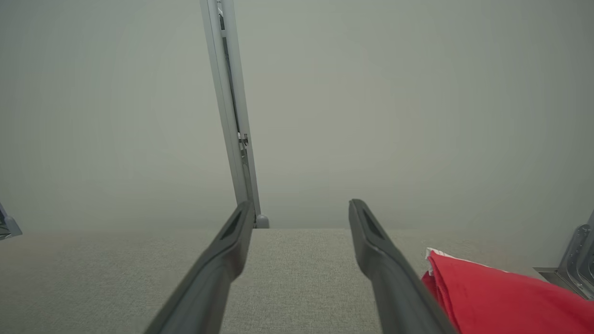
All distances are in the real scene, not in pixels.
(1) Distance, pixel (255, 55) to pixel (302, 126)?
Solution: Approximately 20.8 centimetres
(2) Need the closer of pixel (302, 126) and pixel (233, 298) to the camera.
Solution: Pixel (233, 298)
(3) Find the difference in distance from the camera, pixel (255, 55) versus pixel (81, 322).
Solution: Approximately 35.5 centimetres
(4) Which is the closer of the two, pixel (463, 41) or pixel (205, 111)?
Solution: Pixel (463, 41)
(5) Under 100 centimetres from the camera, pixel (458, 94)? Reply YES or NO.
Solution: YES
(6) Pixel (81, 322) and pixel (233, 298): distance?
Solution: Approximately 17.8 centimetres
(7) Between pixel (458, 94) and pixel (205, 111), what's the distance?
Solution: Approximately 64.4 centimetres
